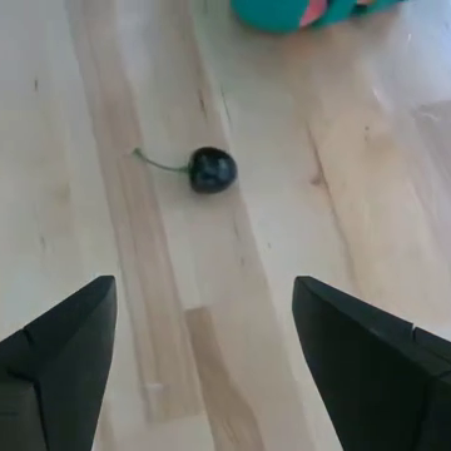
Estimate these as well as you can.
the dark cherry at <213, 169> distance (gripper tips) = 10.2 cm
